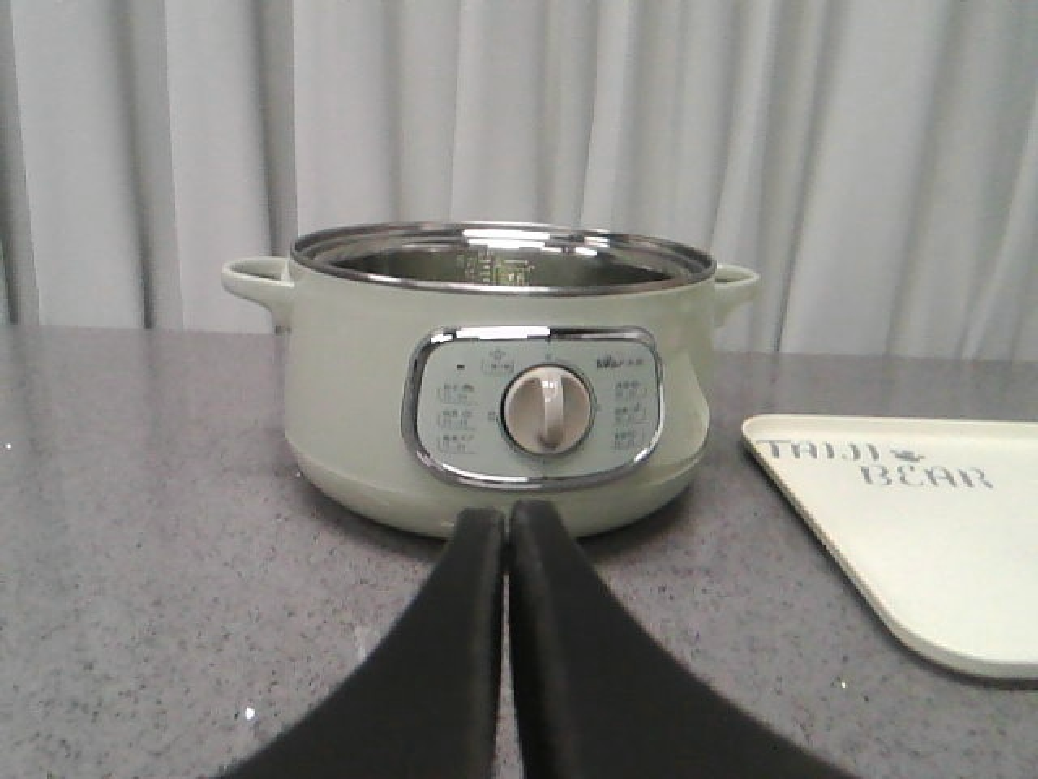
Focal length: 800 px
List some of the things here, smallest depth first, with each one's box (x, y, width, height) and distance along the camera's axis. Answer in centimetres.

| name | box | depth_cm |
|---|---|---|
| cream cutting board | [743, 415, 295, 263] | 44.4 |
| white curtain | [0, 0, 1038, 360] | 74.2 |

